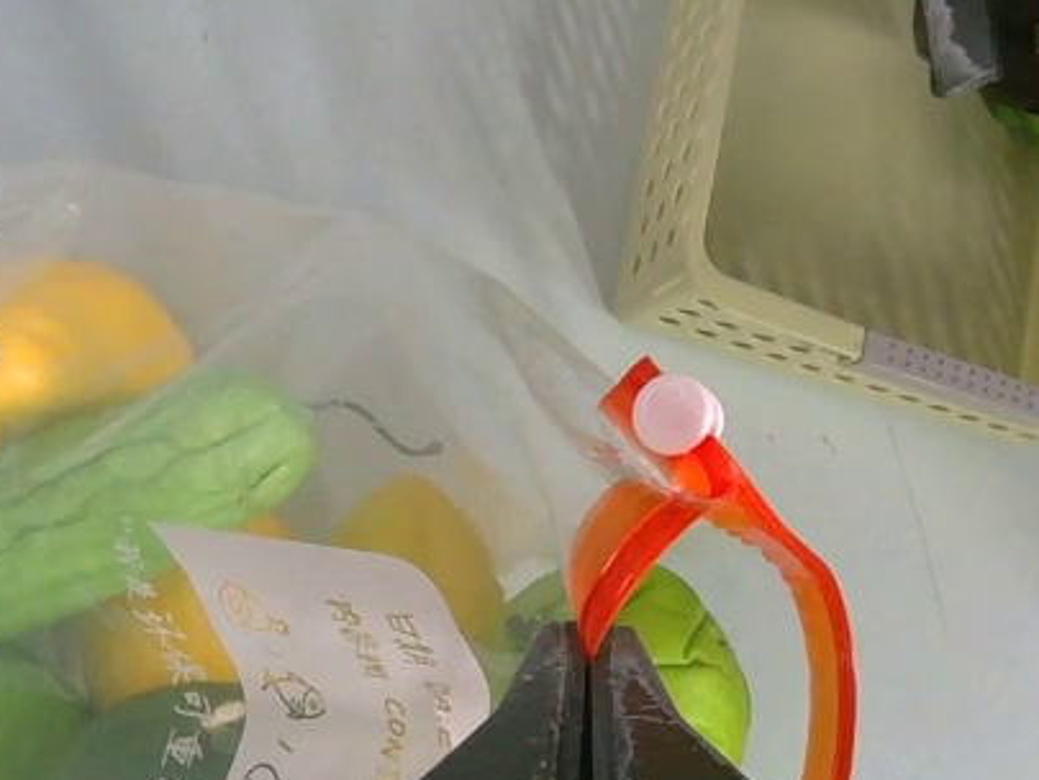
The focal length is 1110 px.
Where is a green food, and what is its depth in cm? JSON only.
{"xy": [11, 545], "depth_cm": 26.3}
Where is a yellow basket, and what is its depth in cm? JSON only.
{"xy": [940, 265], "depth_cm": 46.0}
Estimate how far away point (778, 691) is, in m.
0.42
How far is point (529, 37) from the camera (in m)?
0.40
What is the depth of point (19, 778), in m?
0.25
